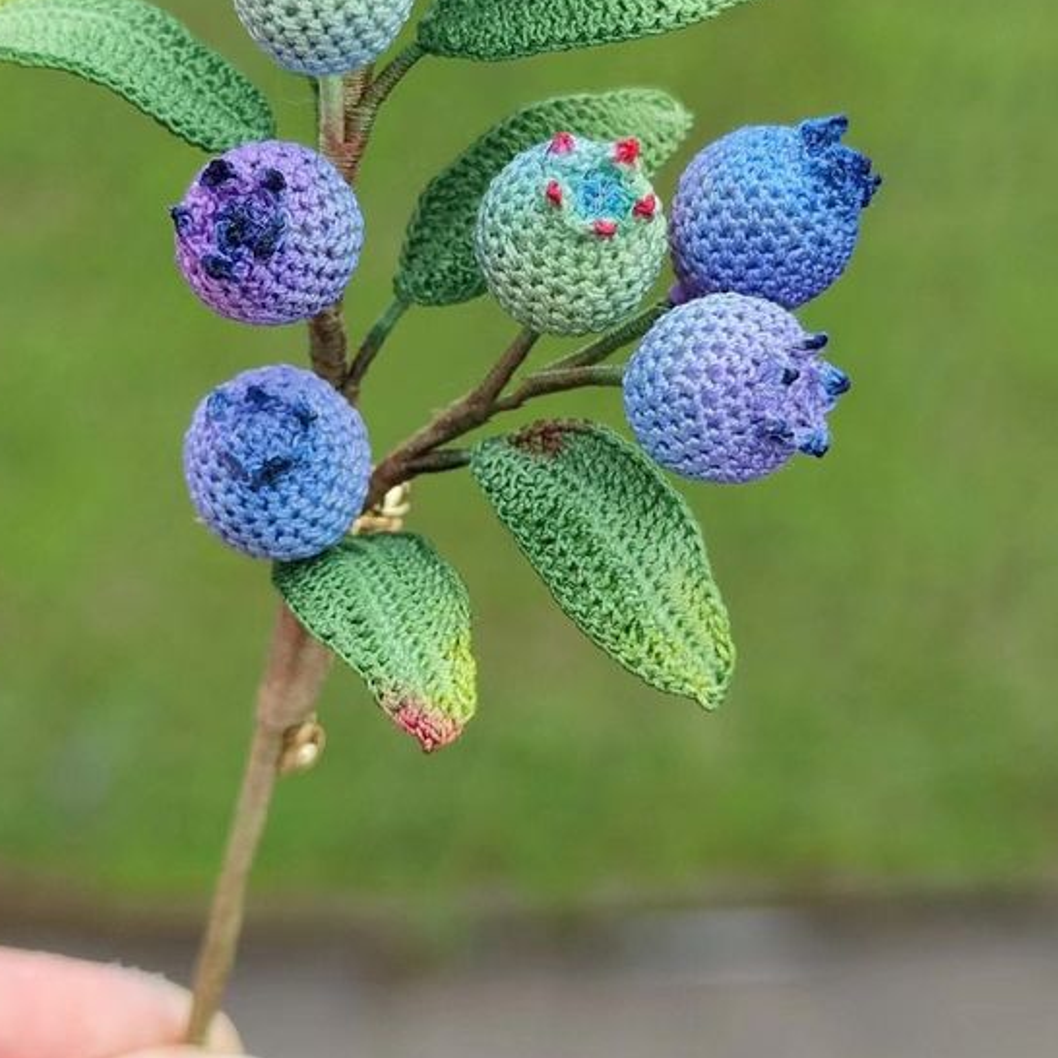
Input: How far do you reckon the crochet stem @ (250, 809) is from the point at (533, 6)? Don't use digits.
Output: seven centimetres
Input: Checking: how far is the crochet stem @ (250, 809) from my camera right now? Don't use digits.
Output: twenty centimetres
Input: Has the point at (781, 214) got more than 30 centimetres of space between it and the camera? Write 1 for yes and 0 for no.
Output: 0
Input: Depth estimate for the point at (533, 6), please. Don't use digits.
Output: seventeen centimetres
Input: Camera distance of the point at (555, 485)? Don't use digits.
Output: seventeen centimetres
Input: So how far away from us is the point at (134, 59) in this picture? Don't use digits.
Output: seventeen centimetres
